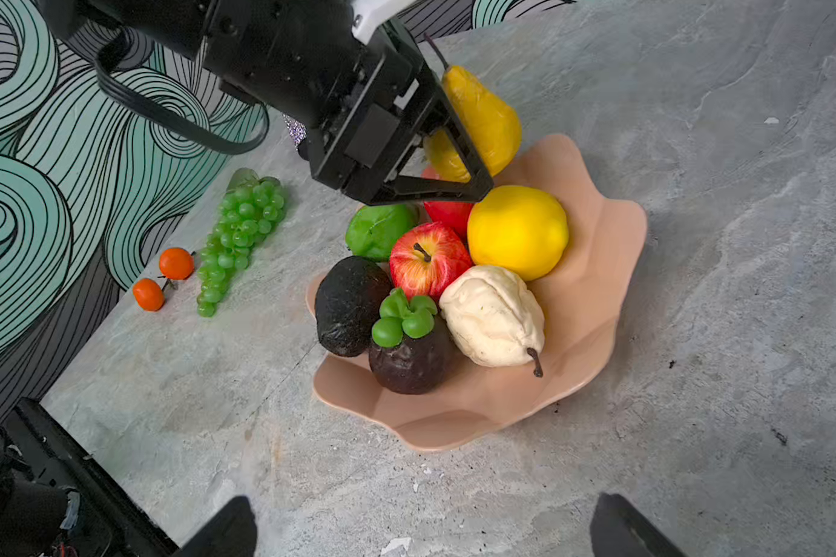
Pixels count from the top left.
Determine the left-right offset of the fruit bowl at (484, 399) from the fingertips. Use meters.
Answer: Roughly 0.044 meters to the right for the fruit bowl at (484, 399).
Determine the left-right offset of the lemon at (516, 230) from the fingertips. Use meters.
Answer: Roughly 0.068 meters to the right for the lemon at (516, 230).
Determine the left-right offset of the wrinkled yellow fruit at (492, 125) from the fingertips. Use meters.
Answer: Roughly 0.043 meters to the right for the wrinkled yellow fruit at (492, 125).
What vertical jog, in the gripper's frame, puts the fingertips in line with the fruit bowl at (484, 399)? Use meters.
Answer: In gripper coordinates, the vertical correction needed to align with the fruit bowl at (484, 399) is 0.096 meters down.
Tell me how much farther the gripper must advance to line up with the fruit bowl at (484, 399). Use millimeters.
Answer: I'd say 145 millimeters.
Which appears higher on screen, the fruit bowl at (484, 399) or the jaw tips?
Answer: The fruit bowl at (484, 399) is higher in the picture.
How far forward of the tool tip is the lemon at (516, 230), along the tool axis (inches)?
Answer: About 8.0 inches.
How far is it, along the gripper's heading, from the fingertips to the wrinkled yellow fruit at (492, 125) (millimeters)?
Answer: 186 millimeters more.
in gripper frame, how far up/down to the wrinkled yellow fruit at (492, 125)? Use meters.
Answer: The up/down offset of the wrinkled yellow fruit at (492, 125) from the tool axis, in gripper coordinates, is 0.058 meters up.
